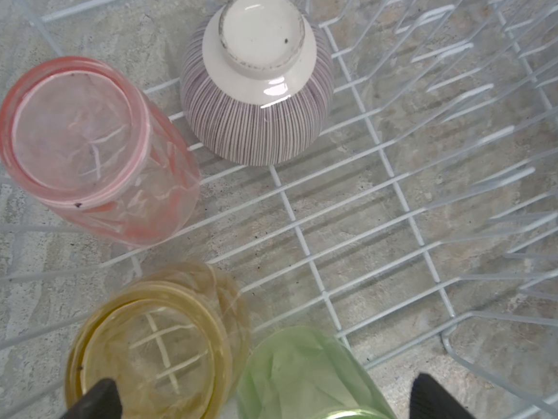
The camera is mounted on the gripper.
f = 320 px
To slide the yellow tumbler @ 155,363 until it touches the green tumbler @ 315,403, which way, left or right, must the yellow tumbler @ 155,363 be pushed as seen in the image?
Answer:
Right
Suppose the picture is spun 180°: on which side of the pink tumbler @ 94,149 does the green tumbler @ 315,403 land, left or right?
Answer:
Left
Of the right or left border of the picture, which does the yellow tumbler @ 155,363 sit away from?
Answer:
Right
